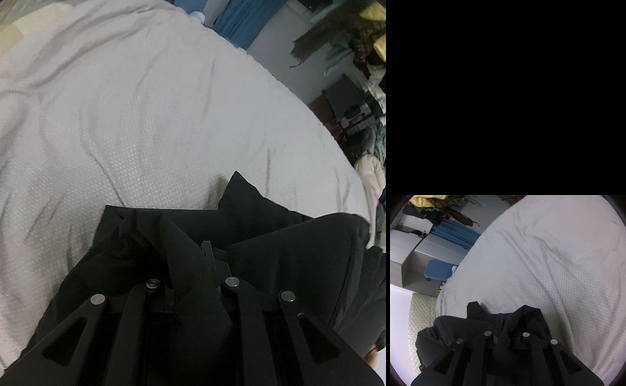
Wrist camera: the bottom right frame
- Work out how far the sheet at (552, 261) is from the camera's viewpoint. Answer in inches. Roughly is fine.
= 7
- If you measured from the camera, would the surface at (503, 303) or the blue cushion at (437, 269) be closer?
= surface at (503, 303)
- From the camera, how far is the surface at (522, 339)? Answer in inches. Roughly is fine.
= 3
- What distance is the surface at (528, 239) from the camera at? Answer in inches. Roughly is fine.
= 10
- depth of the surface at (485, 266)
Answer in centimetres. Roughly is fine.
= 37
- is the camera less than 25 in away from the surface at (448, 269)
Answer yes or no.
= no
